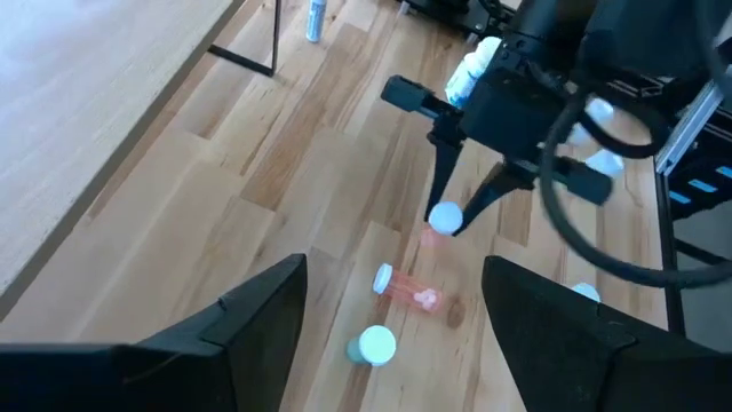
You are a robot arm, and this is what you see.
| fingertip line-up move for the white bottle at x=476, y=61 | 4 in right, 3 in up |
| range to the pink bottle at x=395, y=285 from gripper tips | 10 in |
| forward TCP travel left to the white bottle at x=476, y=61 | 14 in |
